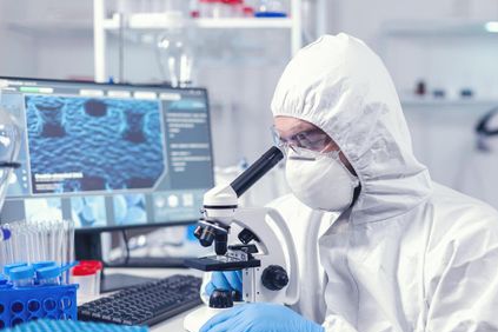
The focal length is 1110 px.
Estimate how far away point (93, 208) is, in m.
2.305
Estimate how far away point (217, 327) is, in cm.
183.7
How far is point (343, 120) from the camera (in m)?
2.028
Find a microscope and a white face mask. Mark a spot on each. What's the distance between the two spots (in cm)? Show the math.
Microscope: at (250, 250), depth ~ 199.0 cm
White face mask: at (320, 180), depth ~ 204.3 cm
Offset across the image ~ 17.9 cm
Depth offset = 204.3 - 199.0 = 5.3 cm
Total distance = sqrt(offset across the image**2 + depth offset**2) = sqrt(17.9**2 + 5.3**2) = 18.7 cm
